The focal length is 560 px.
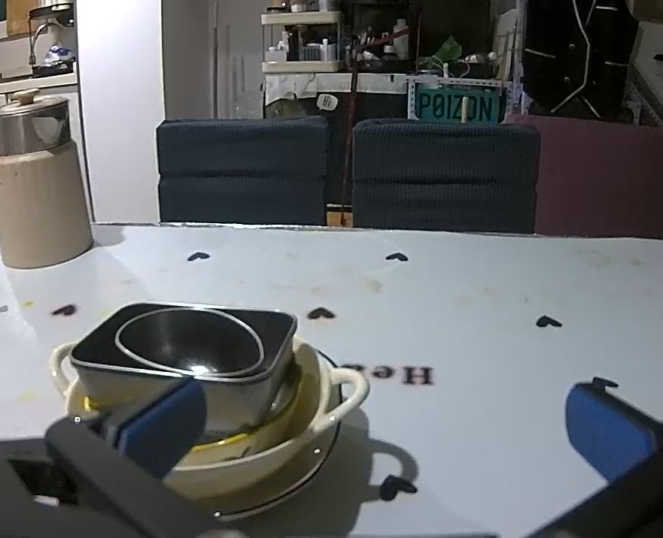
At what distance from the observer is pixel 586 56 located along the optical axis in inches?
67.78

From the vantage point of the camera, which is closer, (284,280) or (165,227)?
(284,280)

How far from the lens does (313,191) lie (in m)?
1.078

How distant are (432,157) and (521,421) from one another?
67.9 cm

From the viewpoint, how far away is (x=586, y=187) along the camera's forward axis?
5.750 feet

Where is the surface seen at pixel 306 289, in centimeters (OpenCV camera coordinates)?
(-2.8, 2.3, 62.3)

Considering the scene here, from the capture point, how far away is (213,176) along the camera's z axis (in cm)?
111.2

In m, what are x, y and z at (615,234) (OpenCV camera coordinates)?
(0.998, -0.123, 1.801)

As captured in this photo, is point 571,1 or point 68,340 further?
point 571,1

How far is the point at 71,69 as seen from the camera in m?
2.256

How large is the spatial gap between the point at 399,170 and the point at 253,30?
1705 millimetres

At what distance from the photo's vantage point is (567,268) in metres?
0.664

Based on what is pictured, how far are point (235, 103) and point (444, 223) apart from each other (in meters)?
1.760

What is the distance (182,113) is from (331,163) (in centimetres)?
150.2

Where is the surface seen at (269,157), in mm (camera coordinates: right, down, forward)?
(-122, -216, 1071)

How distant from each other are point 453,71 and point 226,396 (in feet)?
6.458

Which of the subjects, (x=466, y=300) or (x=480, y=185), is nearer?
(x=466, y=300)

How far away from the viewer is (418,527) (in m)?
0.318

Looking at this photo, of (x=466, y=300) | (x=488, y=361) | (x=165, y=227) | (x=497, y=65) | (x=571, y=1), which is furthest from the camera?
(x=497, y=65)

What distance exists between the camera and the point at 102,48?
6.976 ft

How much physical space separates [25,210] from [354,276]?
440mm

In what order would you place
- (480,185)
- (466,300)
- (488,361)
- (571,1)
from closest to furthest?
(488,361), (466,300), (480,185), (571,1)

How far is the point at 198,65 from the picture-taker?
237.1cm
